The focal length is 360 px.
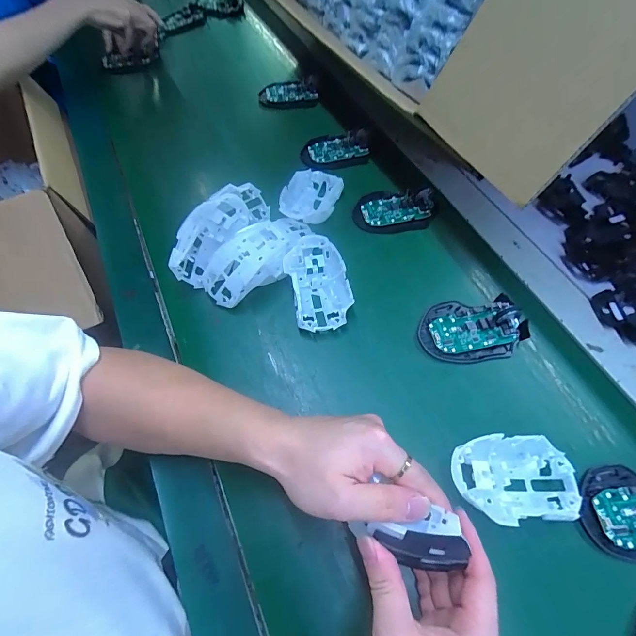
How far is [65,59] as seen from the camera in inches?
25.87

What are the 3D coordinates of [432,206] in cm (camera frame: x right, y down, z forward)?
(15.5, -15.0, 49.1)

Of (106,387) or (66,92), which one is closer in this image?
(106,387)

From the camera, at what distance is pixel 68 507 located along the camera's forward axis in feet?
0.76

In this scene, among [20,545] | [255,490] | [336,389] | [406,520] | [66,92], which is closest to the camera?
[20,545]

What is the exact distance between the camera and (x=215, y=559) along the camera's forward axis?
0.31 metres

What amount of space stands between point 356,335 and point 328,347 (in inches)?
1.35

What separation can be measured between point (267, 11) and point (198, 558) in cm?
109.5

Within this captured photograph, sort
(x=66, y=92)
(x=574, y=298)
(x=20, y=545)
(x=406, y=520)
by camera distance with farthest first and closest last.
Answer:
(x=66, y=92) > (x=574, y=298) > (x=406, y=520) > (x=20, y=545)

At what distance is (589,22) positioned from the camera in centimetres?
35.0

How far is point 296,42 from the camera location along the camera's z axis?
906mm

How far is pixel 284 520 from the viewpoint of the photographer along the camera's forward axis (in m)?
0.33

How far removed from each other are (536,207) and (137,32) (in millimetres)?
717

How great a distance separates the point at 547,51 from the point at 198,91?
0.57 meters

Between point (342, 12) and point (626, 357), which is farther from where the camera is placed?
point (342, 12)

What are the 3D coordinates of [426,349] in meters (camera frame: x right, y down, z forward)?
(0.119, 0.035, 0.400)

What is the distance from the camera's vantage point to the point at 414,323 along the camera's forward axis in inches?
16.41

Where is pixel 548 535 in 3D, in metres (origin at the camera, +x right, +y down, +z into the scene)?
(0.201, 0.189, 0.316)

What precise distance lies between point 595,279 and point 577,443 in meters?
0.20

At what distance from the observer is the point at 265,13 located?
884 millimetres

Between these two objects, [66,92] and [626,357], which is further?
[66,92]

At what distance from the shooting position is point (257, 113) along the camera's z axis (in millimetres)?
706

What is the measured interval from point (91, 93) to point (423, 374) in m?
0.78
